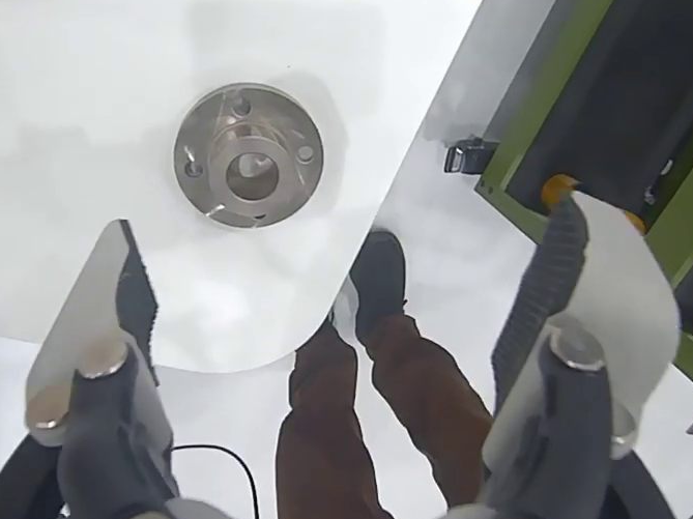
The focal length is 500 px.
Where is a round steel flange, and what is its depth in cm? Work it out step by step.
Location: (248, 154)
Opposite edges: (196, 207), (299, 105)
Apparent span = √((299 - 196)² + (207 - 105)²) = 145 px
Physical span ≈ 5.5 cm
Distance = focal length · physical span / apparent span = 500 · 5.5 / 145 = 19.0 cm
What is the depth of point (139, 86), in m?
0.176
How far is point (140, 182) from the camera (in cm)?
19.2
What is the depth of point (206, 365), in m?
0.239
